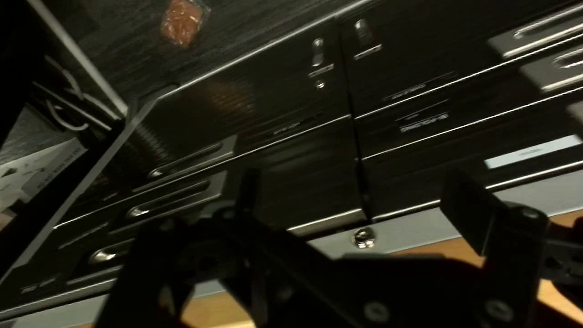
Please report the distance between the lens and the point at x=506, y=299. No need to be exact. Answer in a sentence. The distance between the lens and the point at x=506, y=299 is 7 cm.
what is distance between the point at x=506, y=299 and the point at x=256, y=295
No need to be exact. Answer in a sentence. The estimated distance from the point at x=256, y=295 to the point at x=506, y=299 is 6 cm.
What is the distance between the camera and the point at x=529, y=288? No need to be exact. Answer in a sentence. As far as I can tell, the point at x=529, y=288 is 7 cm from the camera.
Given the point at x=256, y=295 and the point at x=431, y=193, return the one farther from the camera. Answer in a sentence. Comparing how far the point at x=256, y=295 and the point at x=431, y=193 are from the camera, the farther is the point at x=431, y=193.
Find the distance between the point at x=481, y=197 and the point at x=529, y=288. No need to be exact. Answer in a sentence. The real-world distance between the point at x=481, y=197 and the point at x=529, y=288 is approximately 6 cm.
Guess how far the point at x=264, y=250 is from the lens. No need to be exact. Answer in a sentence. The distance from the camera to the point at x=264, y=250 is 9 cm.
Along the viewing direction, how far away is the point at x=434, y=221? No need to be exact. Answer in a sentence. From the viewpoint of this photo, the point at x=434, y=221 is 27 cm away.
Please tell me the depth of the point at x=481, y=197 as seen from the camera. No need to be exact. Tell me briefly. The point at x=481, y=197 is at a depth of 13 cm.
